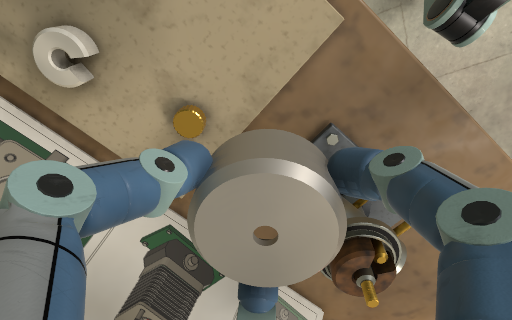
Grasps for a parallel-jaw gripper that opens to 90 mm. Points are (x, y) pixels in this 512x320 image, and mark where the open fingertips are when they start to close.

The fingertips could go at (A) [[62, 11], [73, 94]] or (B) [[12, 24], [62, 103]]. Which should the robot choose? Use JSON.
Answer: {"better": "A", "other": "slips"}

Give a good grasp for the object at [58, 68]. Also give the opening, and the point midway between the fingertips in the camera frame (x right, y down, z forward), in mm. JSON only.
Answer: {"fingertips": [[46, 12], [90, 95]], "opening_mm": 67, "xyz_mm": [-150, -84, 261]}

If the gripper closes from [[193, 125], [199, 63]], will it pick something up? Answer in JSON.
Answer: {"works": false, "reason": "finger_hits_object"}

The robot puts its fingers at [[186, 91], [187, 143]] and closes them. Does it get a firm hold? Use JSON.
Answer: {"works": true}

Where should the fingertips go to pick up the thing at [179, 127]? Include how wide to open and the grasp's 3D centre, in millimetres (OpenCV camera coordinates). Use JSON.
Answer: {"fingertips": [[167, 103], [215, 133]], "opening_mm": 48, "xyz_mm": [-56, -36, 282]}

